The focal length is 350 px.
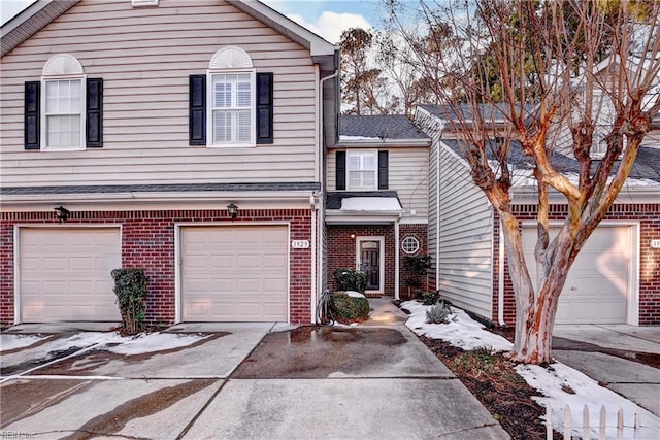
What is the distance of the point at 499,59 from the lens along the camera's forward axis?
4219 mm

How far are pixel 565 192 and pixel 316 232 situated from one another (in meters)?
4.21

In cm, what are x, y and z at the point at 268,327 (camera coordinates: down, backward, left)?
(207, -672, 119)

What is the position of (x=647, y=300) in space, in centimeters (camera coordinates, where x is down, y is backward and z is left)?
(164, -709, -646)

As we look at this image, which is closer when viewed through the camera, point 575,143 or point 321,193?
point 575,143

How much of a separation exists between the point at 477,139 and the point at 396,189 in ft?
24.1

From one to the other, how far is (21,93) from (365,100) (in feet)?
50.0

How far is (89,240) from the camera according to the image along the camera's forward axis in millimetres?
7273

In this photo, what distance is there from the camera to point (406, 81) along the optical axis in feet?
18.0

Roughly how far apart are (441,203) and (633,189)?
454cm

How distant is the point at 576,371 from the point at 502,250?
2976mm

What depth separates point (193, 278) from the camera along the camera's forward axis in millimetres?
7184

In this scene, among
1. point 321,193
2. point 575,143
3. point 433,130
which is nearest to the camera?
point 575,143

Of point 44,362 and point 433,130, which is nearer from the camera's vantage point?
point 44,362

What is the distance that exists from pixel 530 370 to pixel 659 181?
5.77 meters

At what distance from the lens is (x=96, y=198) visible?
22.2 feet

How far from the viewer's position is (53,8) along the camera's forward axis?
23.4 ft

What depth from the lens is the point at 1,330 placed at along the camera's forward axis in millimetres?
6891

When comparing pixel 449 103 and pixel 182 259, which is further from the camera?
pixel 182 259

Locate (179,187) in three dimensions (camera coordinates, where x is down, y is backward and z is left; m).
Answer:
(-0.66, -6.90, 2.98)

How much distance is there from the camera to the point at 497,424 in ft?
10.4

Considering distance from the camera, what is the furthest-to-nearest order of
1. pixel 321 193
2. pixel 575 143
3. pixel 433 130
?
pixel 433 130
pixel 321 193
pixel 575 143

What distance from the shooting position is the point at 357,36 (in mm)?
19125
